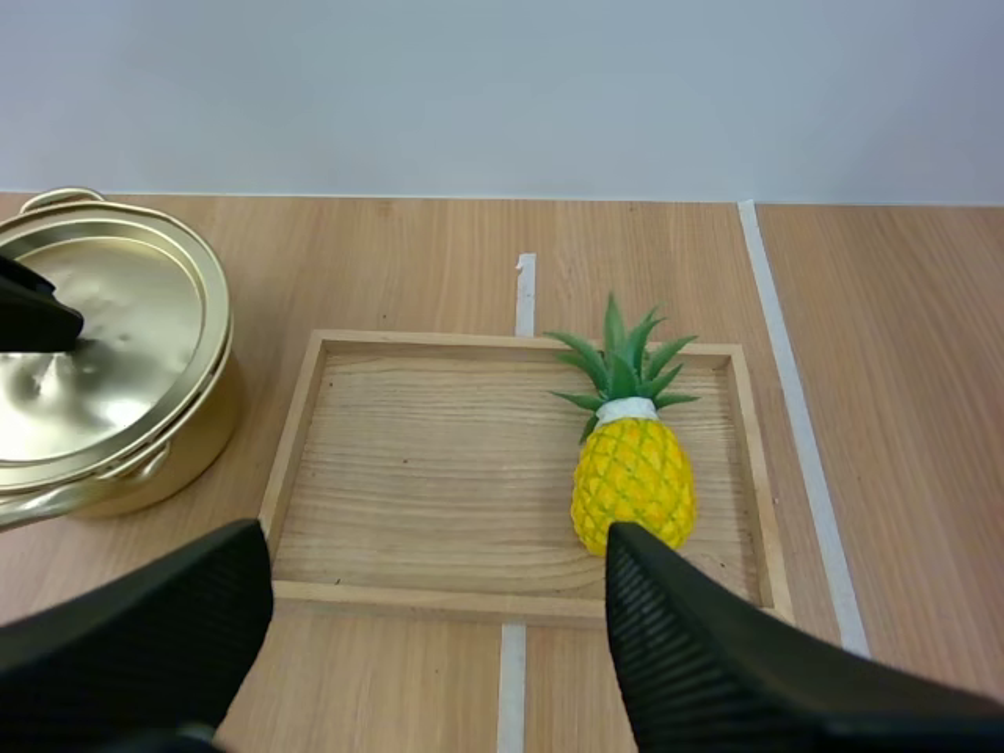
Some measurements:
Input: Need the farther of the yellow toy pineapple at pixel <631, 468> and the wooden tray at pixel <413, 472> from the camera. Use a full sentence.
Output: Comparing the yellow toy pineapple at pixel <631, 468> with the wooden tray at pixel <413, 472>, the object at greater depth is the wooden tray.
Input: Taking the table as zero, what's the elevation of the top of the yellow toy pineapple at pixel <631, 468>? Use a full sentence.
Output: The top of the yellow toy pineapple at pixel <631, 468> is 7.4 cm above the table.
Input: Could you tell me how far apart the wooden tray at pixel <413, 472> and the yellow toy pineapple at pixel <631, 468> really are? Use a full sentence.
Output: The Euclidean distance from the wooden tray at pixel <413, 472> to the yellow toy pineapple at pixel <631, 468> measures 12.5 cm.
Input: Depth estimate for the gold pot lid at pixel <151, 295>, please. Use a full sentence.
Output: The range from the camera to the gold pot lid at pixel <151, 295> is 32.6 cm.
